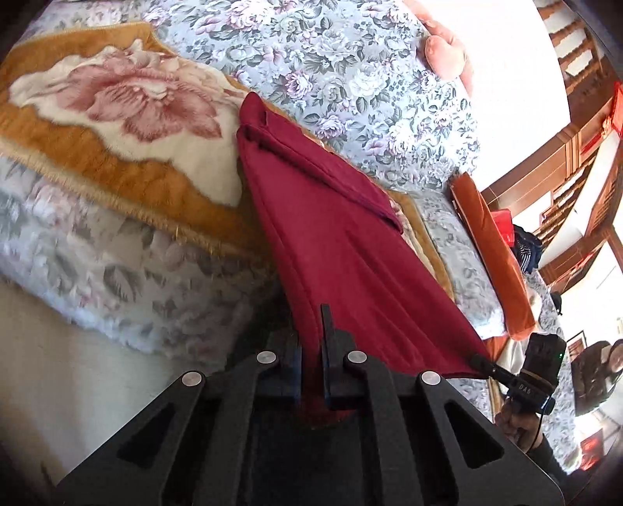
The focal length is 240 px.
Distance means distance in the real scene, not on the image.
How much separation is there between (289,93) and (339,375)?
2.061ft

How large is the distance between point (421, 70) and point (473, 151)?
17.56 inches

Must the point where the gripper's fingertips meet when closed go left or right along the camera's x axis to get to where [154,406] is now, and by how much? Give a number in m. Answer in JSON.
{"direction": "left", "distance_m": 0.048}

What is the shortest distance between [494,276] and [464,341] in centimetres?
55.6

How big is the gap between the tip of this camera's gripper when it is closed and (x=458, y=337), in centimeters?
21.3

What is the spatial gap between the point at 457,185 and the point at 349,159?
50.9 cm

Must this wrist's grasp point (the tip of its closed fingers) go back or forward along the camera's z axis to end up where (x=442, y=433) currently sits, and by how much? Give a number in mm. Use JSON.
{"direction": "back", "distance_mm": 86}

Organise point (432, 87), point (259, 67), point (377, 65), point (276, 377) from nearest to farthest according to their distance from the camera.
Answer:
point (276, 377)
point (259, 67)
point (377, 65)
point (432, 87)

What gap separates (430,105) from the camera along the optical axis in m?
0.611

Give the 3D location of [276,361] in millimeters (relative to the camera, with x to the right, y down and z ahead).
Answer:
(-11, 37, 78)

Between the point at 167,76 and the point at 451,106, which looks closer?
the point at 167,76

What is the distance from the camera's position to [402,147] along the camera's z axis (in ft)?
2.272

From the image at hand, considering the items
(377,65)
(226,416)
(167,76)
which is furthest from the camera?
(377,65)

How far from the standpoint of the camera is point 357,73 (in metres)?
0.509

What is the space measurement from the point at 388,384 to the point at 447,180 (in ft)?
3.241

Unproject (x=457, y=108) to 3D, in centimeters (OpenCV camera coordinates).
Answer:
(54.3, -53.7, 63.0)

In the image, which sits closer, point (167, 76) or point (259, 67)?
point (167, 76)

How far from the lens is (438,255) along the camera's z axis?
647mm

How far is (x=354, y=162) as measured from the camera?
686 millimetres

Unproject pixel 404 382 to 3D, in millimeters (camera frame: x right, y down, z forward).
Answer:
(34, 46, 73)

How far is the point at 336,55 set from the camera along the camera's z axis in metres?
0.464

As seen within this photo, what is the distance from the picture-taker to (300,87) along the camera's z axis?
19.78 inches

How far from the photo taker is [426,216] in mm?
776

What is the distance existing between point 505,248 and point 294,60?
844mm

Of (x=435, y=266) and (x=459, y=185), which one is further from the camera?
(x=459, y=185)

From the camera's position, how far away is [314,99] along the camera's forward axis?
0.532 m

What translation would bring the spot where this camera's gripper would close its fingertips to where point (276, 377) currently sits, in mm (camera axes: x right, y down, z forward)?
(-11, 7, -57)
